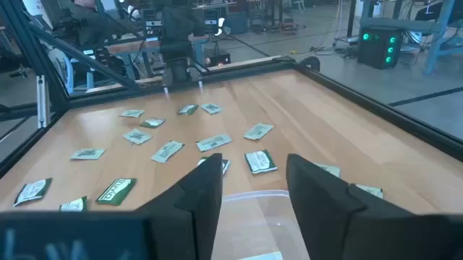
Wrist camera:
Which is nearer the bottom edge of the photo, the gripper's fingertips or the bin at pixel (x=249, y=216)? The bin at pixel (x=249, y=216) is nearer the bottom of the photo than the gripper's fingertips.
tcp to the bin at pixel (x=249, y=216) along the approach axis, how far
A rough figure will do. About 14 centimetres, forward only.
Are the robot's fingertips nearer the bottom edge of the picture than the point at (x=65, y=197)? No.
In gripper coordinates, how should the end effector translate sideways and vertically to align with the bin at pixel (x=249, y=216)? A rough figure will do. Move the gripper 1 centimetre right and 15 centimetres down.
